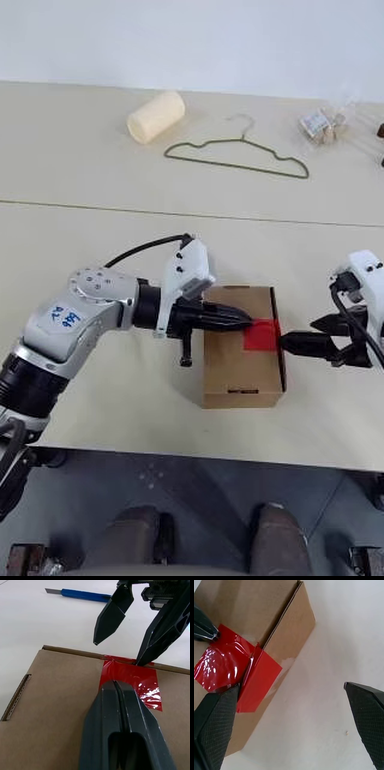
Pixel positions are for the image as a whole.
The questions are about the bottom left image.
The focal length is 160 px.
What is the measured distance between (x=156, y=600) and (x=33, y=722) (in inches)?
6.03

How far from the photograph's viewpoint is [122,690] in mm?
74

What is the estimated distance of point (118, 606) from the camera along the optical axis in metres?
0.172

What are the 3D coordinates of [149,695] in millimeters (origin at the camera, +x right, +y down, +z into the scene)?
(39, 15, 108)

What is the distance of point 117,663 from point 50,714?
0.208 ft

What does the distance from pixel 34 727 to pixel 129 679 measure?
7.1 cm

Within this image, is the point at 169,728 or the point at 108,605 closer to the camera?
the point at 169,728

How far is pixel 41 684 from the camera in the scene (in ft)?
0.348

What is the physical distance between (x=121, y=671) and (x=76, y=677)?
0.113 ft

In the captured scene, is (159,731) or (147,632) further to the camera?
(147,632)

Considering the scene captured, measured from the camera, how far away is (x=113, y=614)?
17.2 cm

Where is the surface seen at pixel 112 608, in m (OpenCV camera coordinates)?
(0.019, -0.073, 0.170)

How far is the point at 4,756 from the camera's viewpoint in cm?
7.6

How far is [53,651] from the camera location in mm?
128

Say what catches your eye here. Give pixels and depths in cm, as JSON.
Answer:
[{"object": "blue cutter", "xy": [83, 595], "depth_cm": 34.2}, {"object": "tape", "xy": [135, 679], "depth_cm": 11.6}]

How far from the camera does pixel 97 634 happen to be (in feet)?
0.559

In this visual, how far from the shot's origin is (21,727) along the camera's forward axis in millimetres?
86

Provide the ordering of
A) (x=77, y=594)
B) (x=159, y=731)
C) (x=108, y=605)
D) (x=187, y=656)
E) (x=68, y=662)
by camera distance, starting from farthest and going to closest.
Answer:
(x=77, y=594)
(x=187, y=656)
(x=108, y=605)
(x=68, y=662)
(x=159, y=731)
